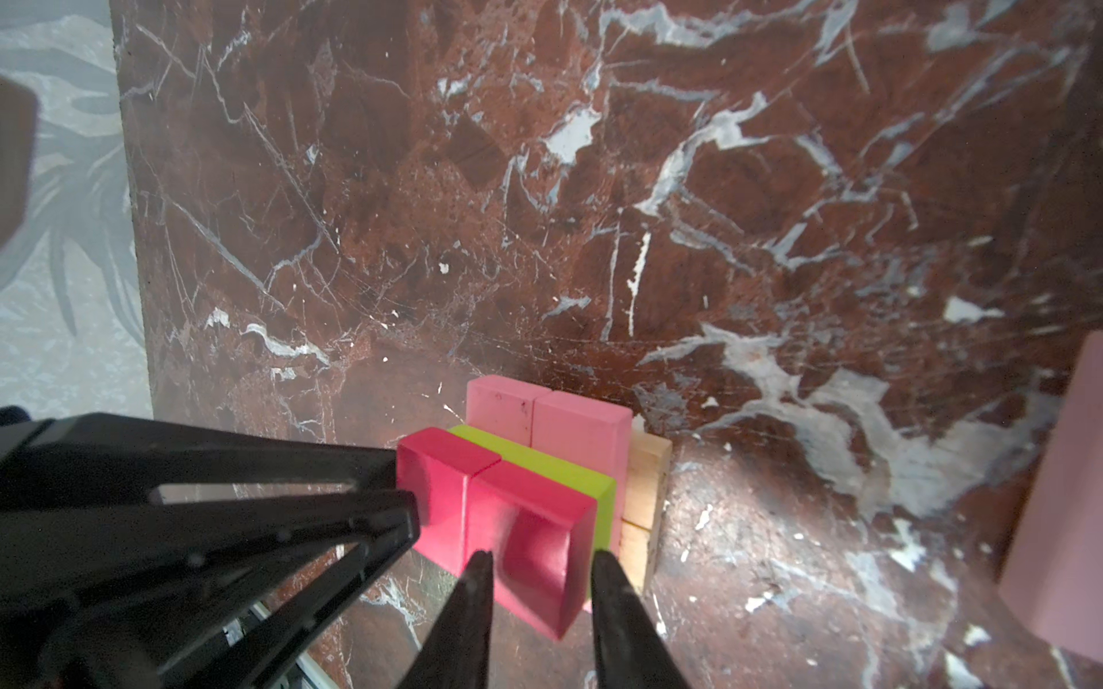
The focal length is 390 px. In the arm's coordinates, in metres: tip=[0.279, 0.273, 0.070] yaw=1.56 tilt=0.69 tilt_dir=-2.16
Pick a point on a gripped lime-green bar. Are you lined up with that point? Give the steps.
Gripped lime-green bar: pixel (565, 472)
Where the gripper would land, going straight down: (533, 569)
Offset right in the image ≈ -0.004 m
Offset up in the image ≈ 0.015 m
Image right, in the arm's axes = (cos(yaw), sin(yaw)) = (cos(1.56), sin(1.56)) = (0.011, 1.000)
Image up, in the arm's axes = (-sin(yaw), cos(yaw)) = (-1.000, 0.011)
Move = offset right × image right + offset up × image up = -0.004 × (0.011, 1.000) + 0.015 × (-1.000, 0.011) = (-0.015, -0.004) m
New position = tip + move = (0.279, 0.273) + (-0.015, -0.004) = (0.264, 0.269) m
Length of the move = √((-0.015)² + (-0.004)²) = 0.016 m
Lined up (within 0.02 m)? 0.016 < 0.02, so yes
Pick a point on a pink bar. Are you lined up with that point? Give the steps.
Pink bar: pixel (500, 398)
Where the gripper would land, going straight down: (533, 569)
Offset right in the image ≈ -0.033 m
Offset up in the image ≈ 0.030 m
Image right, in the arm's axes = (cos(yaw), sin(yaw)) = (cos(1.56), sin(1.56)) = (0.011, 1.000)
Image up, in the arm's axes = (-sin(yaw), cos(yaw)) = (-1.000, 0.011)
Move = offset right × image right + offset up × image up = -0.033 × (0.011, 1.000) + 0.030 × (-1.000, 0.011) = (-0.030, -0.033) m
New position = tip + move = (0.279, 0.273) + (-0.030, -0.033) = (0.249, 0.240) m
Length of the move = √((-0.030)² + (-0.033)²) = 0.045 m
Lined up (within 0.02 m)? 0.045 ≥ 0.02, so no
